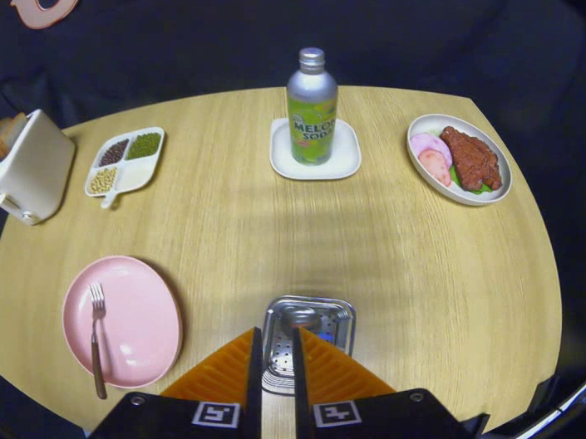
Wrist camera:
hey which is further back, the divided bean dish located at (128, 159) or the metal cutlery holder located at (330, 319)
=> the divided bean dish
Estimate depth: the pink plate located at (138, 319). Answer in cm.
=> 30 cm
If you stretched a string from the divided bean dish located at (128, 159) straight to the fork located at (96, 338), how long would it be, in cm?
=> 36 cm
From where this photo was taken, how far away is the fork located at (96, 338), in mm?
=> 263 mm
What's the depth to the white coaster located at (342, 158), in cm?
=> 41 cm
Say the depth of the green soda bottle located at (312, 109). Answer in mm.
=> 292 mm
